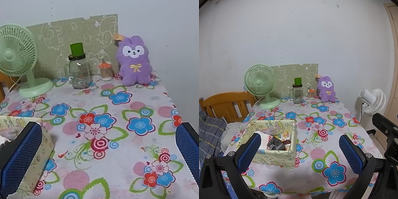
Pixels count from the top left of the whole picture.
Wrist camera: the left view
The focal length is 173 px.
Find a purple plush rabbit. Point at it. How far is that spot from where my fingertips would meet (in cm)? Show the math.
Where the fingertips would meet: pixel (109, 123), depth ≈ 12.9 cm
Purple plush rabbit: pixel (134, 61), depth ≈ 69.8 cm
Ahead = object depth - fingertip depth = 69.8 - 12.9 = 56.9 cm
Right of the fingertips ≈ 10.5 cm
Down from the fingertips ≈ -9.5 cm
Distance = sqrt(ahead^2 + right^2 + down^2) = sqrt(56.9^2 + 10.5^2 + (-9.5)^2) = 58.6 cm
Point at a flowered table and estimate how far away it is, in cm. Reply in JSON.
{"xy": [109, 136], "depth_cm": 44.4}
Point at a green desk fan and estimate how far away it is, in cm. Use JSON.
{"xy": [15, 58], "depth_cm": 58.7}
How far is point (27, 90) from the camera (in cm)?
71.6
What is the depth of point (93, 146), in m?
0.417
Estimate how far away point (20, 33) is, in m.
0.566
